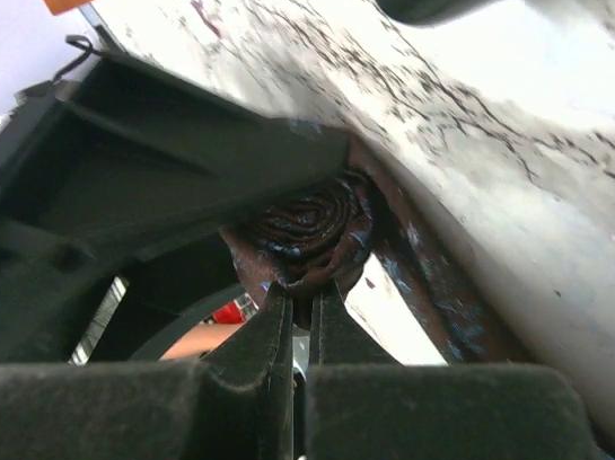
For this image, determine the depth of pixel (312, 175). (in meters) 0.131 meters from the camera.
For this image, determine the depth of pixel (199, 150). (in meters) 0.137 meters from the camera.
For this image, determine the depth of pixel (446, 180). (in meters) 0.113 meters from the camera.
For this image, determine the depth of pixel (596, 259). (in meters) 0.084 meters from the camera.
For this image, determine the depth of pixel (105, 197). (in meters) 0.132 meters from the camera.
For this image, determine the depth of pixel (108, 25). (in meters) 0.509 meters from the camera.
